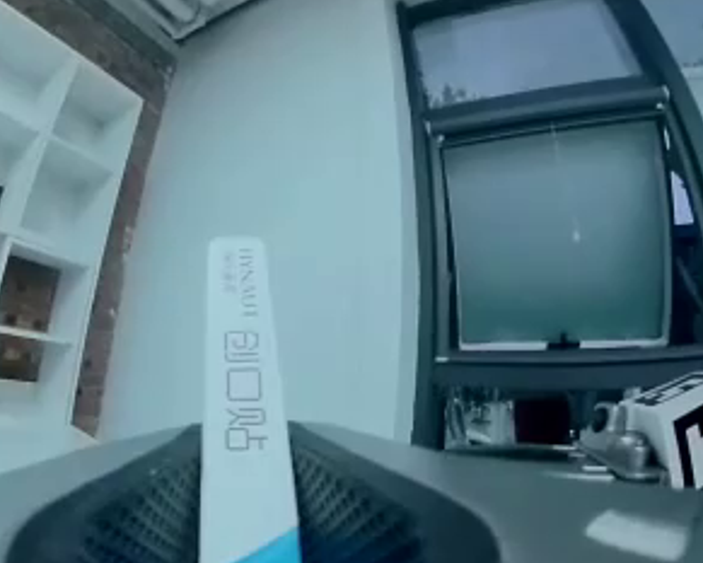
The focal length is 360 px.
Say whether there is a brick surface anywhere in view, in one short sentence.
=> Yes, there is brick on the left side.
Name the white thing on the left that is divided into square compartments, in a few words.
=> A white shelving unit
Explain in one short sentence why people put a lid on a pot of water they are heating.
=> A lid traps heat so the water boils faster.
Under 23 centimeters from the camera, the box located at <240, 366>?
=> Yes
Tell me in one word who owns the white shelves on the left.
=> Unknown
